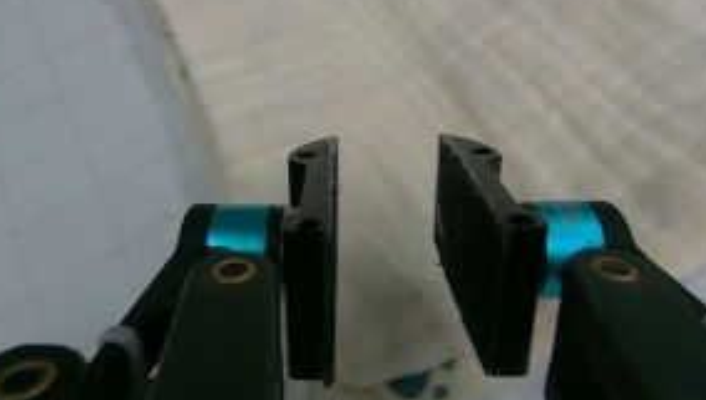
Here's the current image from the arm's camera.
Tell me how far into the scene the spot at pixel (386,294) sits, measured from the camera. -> about 4.3 inches
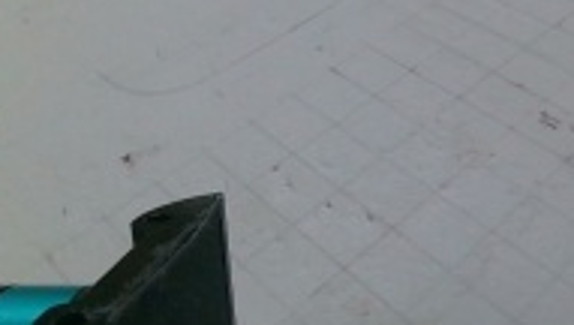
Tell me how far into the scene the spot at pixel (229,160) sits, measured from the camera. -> about 9.0 inches
